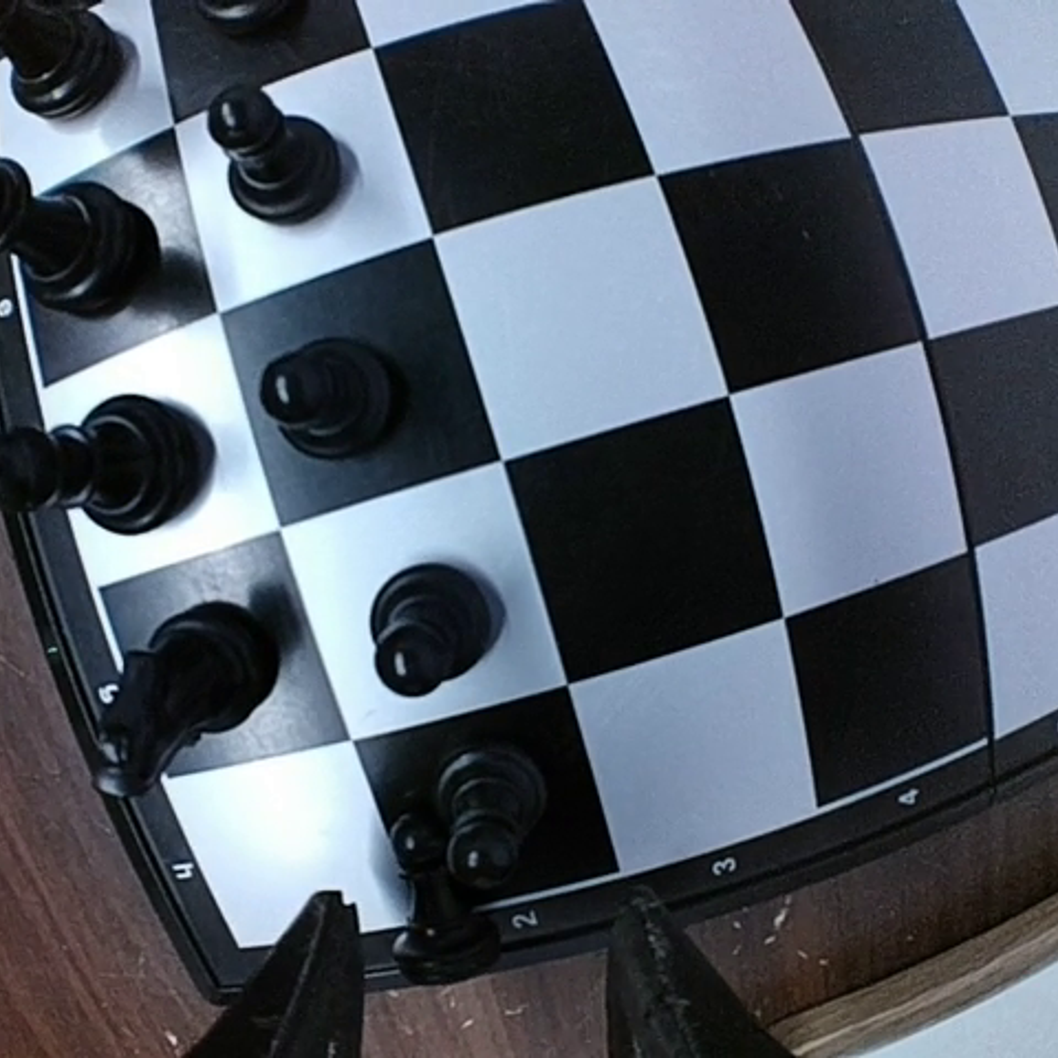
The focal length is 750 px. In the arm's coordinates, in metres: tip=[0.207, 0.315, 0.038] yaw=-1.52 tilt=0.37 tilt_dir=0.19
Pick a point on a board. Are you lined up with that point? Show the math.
Board: at (759, 298)
Spot straight below the gripper: (483, 910)
Offset right in the image ≈ 0.039 m
Offset up in the image ≈ 0.084 m
Image right, in the arm's axes = (cos(yaw), sin(yaw)) = (cos(-1.52), sin(-1.52)) = (0.051, -0.999)
Image up, in the arm's axes = (-sin(yaw), cos(yaw)) = (0.999, 0.051)
Move = offset right · image right + offset up · image up = 0.039 · (0.051, -0.999) + 0.084 · (0.999, 0.051) = (0.086, -0.035) m
Goal = tip + move = (0.207, 0.315) + (0.086, -0.035) = (0.293, 0.280) m
Distance to move = √(0.086² + (-0.035)²) = 0.093 m
Lined up (within 0.02 m)? 0.093 ≥ 0.02, so no
